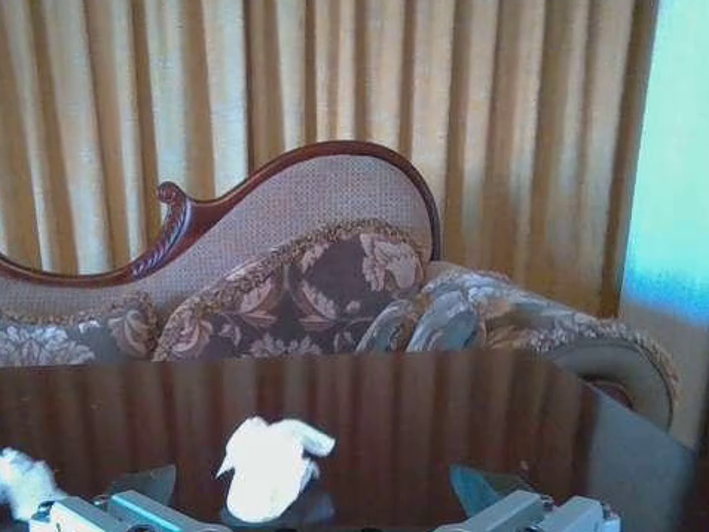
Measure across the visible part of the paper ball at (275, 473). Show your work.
Actual size ≈ 5.7 cm
Endpoints: (226, 446), (304, 490)
Apparent size = √((304 − 226)² + (490 − 446)²) = 90 px
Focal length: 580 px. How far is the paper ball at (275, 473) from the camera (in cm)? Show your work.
Depth = focal length × actual size / apparent size = 580 × 5.7 / 90 = 36.7 cm
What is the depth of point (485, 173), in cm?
230.4
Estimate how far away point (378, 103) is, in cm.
221.3
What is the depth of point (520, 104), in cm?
223.6
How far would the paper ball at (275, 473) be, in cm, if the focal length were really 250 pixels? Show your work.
Depth = focal length × actual size / apparent size = 250 × 5.7 / 90 = 15.8 cm
